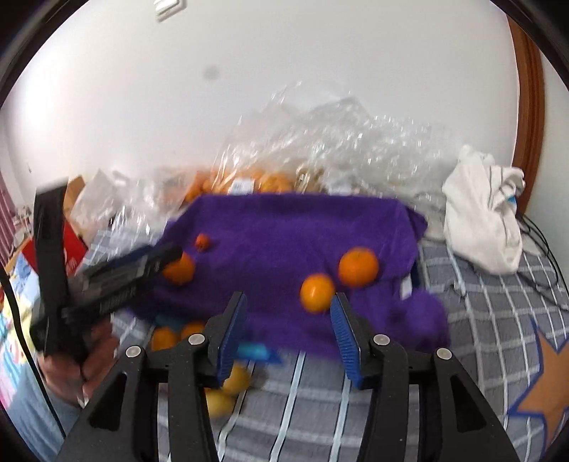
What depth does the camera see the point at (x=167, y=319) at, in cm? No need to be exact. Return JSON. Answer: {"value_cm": 21}
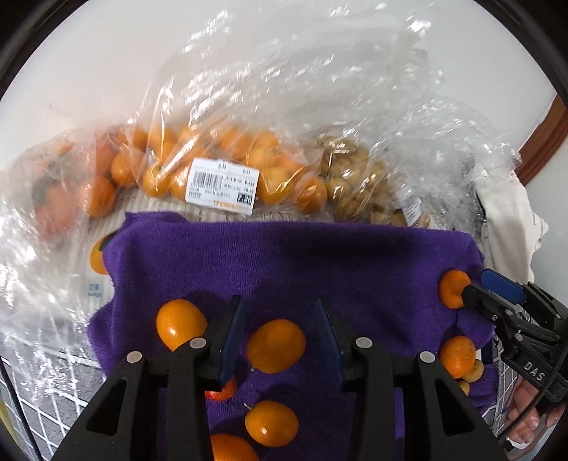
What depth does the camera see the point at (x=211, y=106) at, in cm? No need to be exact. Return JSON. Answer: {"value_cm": 15}
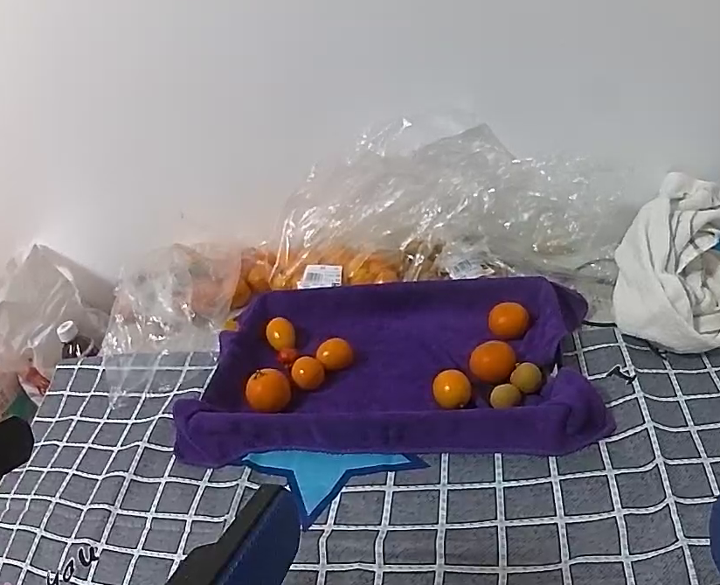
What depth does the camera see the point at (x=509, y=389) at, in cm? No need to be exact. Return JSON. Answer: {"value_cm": 43}
